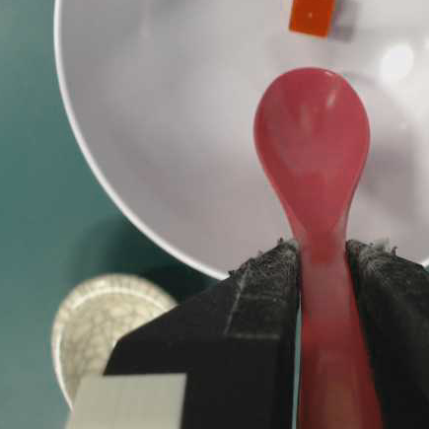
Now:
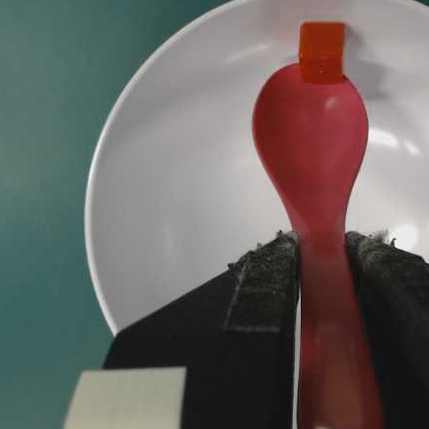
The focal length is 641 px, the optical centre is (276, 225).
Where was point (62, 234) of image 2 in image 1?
[36, 81]
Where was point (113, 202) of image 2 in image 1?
[84, 32]
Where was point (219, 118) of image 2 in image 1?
out of view
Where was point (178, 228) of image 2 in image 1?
[157, 66]
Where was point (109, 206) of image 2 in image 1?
[80, 36]
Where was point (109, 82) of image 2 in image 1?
out of view
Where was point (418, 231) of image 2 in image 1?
[413, 67]
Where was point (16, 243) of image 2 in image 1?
out of view
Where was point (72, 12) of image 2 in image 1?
out of view
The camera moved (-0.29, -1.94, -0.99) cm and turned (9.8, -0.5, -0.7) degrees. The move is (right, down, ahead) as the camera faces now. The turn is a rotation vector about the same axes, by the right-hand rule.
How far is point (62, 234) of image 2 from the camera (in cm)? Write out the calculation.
In image 1: (36, 81)
Lens distortion: small
Without the rotation = (36, 81) rotated by (-9.8, 0.5, 0.7) degrees = (49, 190)
Shift in y = 190 - 234 = -44 px
Pixels from centre = 190 - 225 = -35 px
Depth = (focal length × move down - pixels from centre × move ahead) / shift = (641 × (-1.94) - (-35) × (-0.99)) / (-44) = (-1243.54 - 34.65) / (-44) = -1278.19 / (-44) = 29.0 cm
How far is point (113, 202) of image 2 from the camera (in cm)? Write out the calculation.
In image 1: (84, 32)
Lens distortion: small
Without the rotation = (84, 32) rotated by (-9.8, 0.5, 0.7) degrees = (98, 145)
Shift in y = 145 - 202 = -57 px
Pixels from centre = 145 - 225 = -80 px
Depth = (focal length × move down - pixels from centre × move ahead) / shift = (641 × (-1.94) - (-80) × (-0.99)) / (-57) = (-1243.54 - 79.2) / (-57) = -1322.74 / (-57) = 23.2 cm
